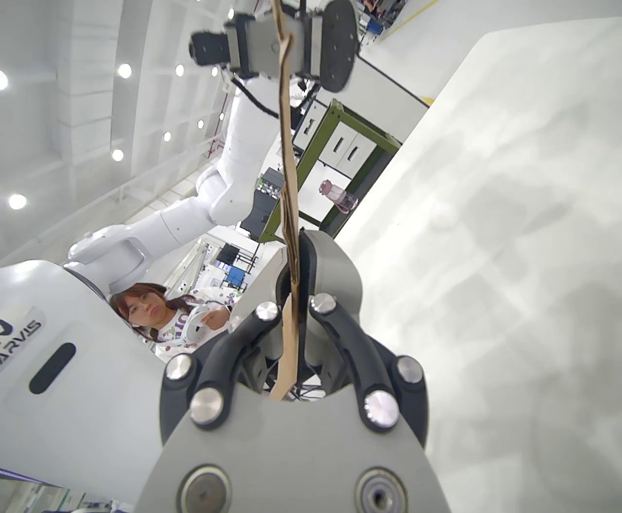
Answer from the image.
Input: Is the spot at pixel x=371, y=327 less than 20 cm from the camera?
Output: No.
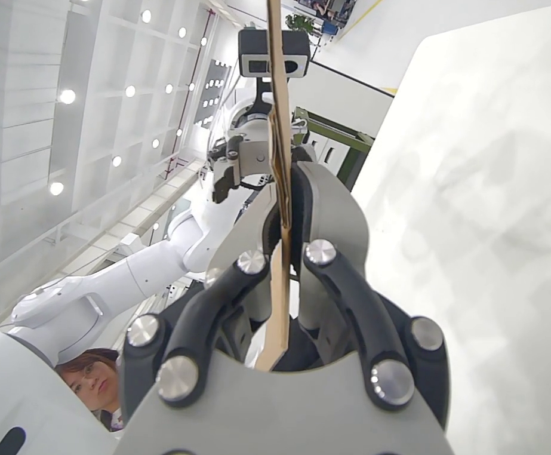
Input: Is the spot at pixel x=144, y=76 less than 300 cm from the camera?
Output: No.
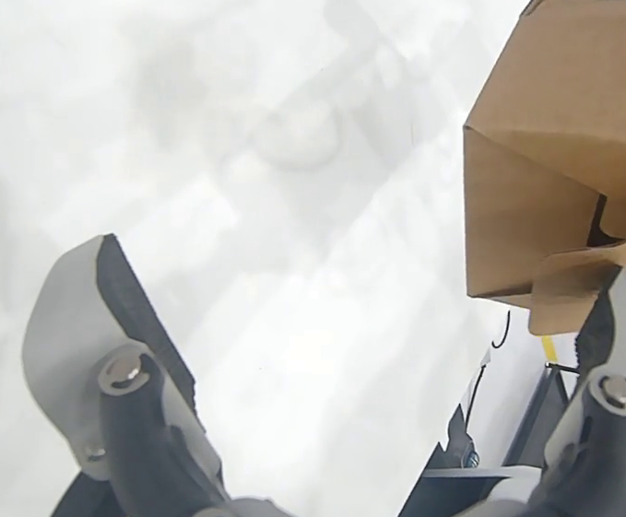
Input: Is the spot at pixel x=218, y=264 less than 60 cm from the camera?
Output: Yes.
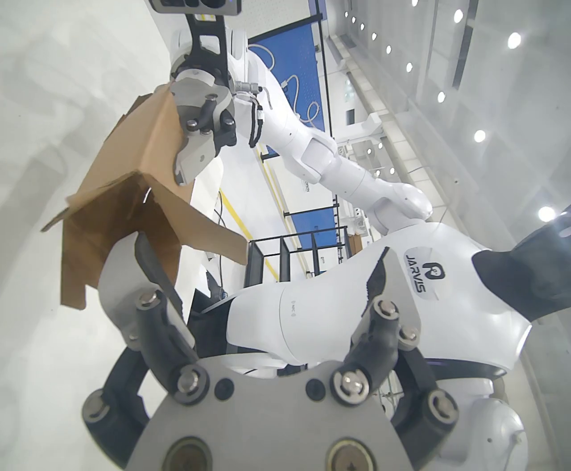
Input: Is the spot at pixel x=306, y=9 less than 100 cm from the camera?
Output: No.
